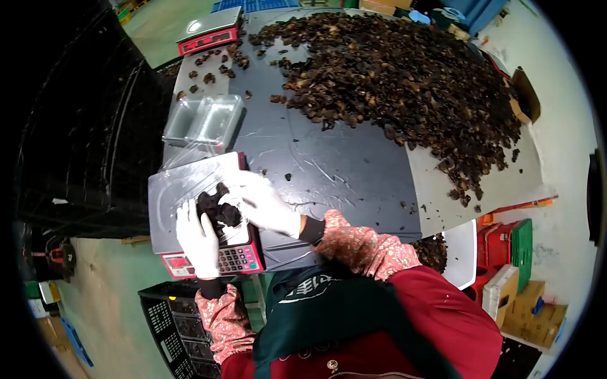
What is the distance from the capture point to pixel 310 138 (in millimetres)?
557

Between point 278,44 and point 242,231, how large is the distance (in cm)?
73.9

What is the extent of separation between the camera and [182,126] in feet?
1.638

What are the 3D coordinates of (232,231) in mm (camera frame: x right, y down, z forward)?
(-167, 76, 405)

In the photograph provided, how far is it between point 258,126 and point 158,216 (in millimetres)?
394

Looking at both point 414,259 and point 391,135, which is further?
point 391,135

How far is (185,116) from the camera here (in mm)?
503

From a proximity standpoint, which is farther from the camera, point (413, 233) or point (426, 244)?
point (426, 244)

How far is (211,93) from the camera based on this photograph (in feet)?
1.834

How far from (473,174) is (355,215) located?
55.0 cm

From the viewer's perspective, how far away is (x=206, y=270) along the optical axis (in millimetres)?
320

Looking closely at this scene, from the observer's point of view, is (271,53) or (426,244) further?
(426,244)

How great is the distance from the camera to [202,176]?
41.1 cm

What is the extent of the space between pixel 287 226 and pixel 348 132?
374 mm

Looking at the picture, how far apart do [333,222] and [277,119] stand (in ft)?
1.270

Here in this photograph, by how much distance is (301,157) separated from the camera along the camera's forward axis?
547mm

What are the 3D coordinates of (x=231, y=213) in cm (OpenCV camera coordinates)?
(-14.8, 3.2, 36.1)

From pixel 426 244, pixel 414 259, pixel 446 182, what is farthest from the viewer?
pixel 426 244

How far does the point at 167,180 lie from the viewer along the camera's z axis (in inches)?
16.36

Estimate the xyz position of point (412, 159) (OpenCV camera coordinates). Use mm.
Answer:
(349, -127, 567)

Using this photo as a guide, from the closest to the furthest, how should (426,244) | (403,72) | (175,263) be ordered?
(175,263) < (403,72) < (426,244)

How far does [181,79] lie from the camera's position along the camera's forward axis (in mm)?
554

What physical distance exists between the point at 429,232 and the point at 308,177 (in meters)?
0.430
